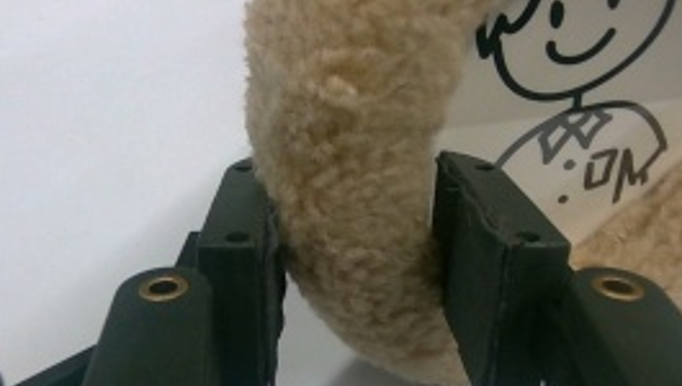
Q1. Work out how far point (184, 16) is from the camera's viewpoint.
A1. I'd say 22.7 centimetres.

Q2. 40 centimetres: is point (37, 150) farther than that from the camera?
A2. No

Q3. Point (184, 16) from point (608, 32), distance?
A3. About 17.2 centimetres, straight-line.

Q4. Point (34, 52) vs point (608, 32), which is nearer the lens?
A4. Point (608, 32) is nearer the lens.

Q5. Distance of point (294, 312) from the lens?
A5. 14.2 centimetres or so.

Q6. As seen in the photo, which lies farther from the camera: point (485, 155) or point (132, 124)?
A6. Point (132, 124) lies farther out.

